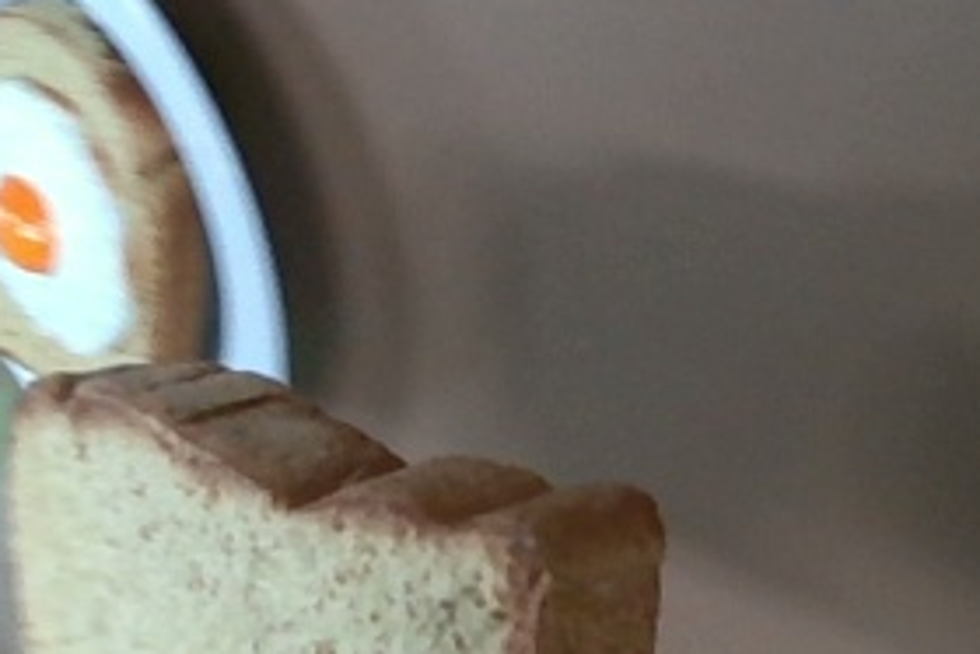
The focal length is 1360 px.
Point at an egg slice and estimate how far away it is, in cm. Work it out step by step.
Location: (50, 225)
Endpoints: (28, 84), (65, 344)
Span in pixels = √((65 - 28)² + (344 - 84)²) = 263 px
True span ≈ 8.4 cm
Distance from the camera = focal length · true span / span in pixels = 1360 · 8.4 / 263 = 43.4 cm
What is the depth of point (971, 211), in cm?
26.7
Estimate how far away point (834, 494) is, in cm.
32.2
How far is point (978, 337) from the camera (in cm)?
27.8
